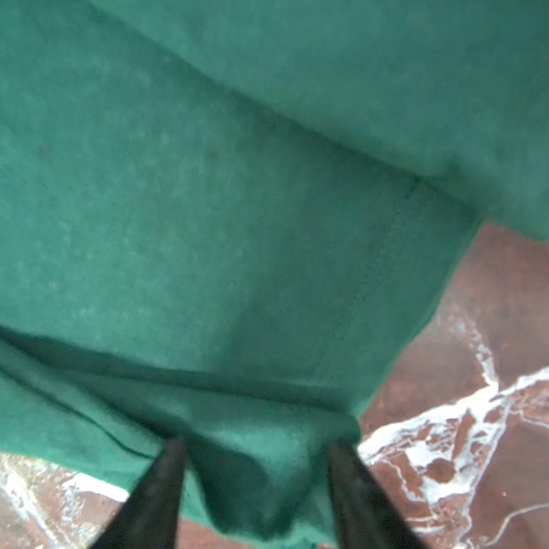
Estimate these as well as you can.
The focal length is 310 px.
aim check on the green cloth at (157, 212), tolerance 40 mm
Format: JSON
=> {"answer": false}
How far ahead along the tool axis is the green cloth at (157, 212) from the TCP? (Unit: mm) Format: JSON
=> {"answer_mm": 23}
